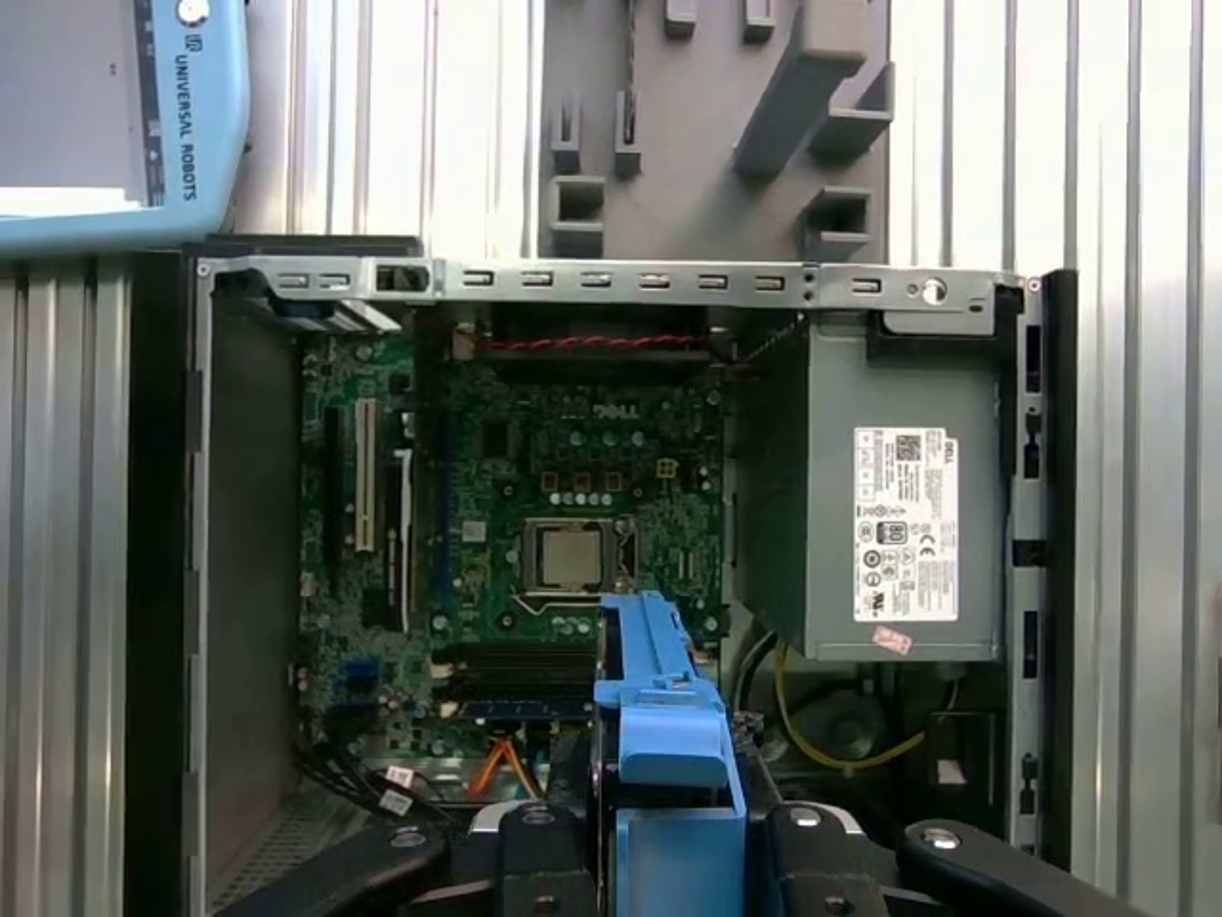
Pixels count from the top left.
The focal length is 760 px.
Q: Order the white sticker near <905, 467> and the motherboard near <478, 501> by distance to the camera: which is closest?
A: The white sticker is closest.
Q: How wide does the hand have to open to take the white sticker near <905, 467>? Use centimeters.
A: Roughly 4.2 centimeters.
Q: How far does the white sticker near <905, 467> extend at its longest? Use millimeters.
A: It measures roughly 76 millimeters.
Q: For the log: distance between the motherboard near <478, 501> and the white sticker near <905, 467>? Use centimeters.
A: Roughly 23.7 centimeters in a straight line.
